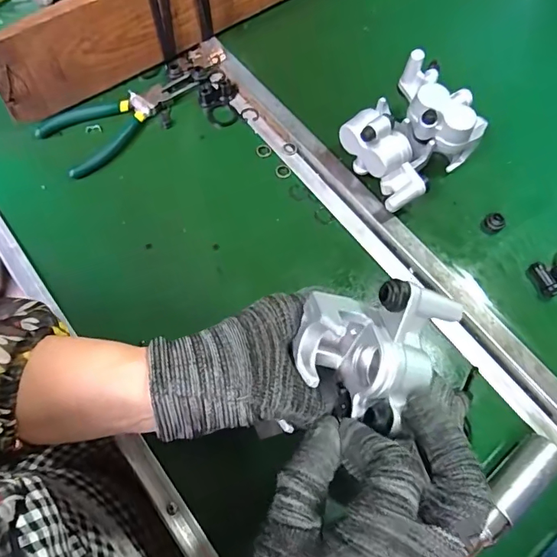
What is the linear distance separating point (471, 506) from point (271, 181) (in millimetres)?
338

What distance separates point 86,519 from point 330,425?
22.7 cm

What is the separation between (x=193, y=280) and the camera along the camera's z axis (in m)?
0.41

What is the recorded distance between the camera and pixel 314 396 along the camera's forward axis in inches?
9.55

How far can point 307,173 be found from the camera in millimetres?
461

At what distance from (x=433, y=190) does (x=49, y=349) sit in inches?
14.66

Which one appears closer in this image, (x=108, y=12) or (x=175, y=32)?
(x=108, y=12)

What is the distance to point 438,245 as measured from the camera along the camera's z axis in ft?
1.43

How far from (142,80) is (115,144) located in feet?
0.29

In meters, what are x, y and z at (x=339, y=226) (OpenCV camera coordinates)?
(0.058, -0.049, 0.441)

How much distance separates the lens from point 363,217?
44.5 cm

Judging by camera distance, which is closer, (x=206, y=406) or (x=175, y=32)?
(x=206, y=406)

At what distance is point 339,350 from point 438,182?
268mm

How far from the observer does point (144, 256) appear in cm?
41.4

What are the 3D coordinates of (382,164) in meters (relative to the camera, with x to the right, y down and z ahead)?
(0.094, -0.103, 0.418)

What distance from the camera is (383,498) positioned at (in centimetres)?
19.1

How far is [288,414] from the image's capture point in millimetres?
239

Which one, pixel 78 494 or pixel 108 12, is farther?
pixel 108 12

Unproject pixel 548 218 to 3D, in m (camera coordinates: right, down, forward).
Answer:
(0.269, -0.060, 0.462)

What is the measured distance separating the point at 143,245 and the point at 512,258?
0.34 m

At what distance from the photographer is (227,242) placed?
427mm

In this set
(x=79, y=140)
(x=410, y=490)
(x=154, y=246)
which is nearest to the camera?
(x=410, y=490)

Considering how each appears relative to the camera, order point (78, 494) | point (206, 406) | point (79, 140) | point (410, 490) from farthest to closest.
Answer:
point (79, 140) → point (78, 494) → point (206, 406) → point (410, 490)
